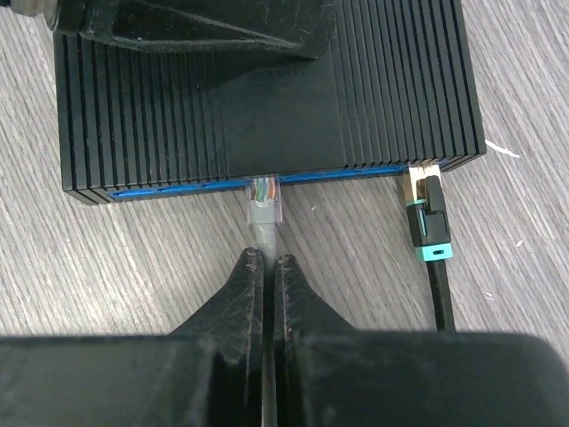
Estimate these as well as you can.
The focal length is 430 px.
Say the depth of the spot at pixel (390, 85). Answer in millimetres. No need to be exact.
Approx. 144 millimetres
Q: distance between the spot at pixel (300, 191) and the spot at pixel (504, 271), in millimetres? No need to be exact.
Approx. 88 millimetres
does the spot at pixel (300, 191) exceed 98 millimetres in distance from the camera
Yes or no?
Yes
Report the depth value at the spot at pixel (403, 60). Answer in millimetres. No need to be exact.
Approx. 145 millimetres
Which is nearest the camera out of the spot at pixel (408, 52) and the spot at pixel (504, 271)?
The spot at pixel (408, 52)
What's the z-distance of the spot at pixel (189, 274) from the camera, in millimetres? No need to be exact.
Approx. 157 millimetres
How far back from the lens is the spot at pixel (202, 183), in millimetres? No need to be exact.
Approx. 141 millimetres
